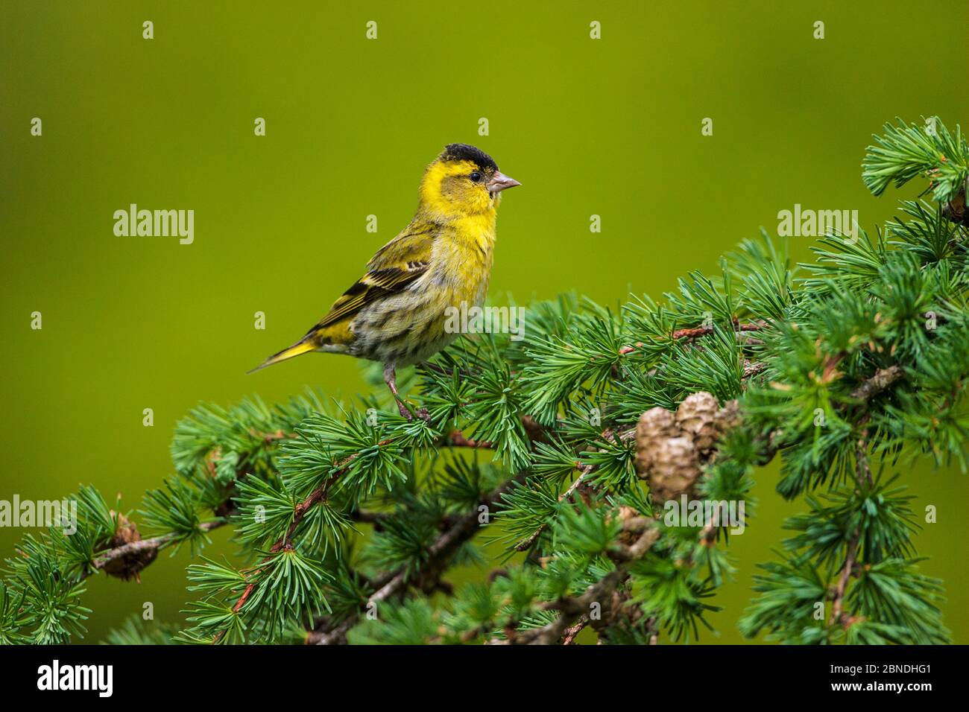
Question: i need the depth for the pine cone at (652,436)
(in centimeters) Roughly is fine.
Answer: 45 cm.

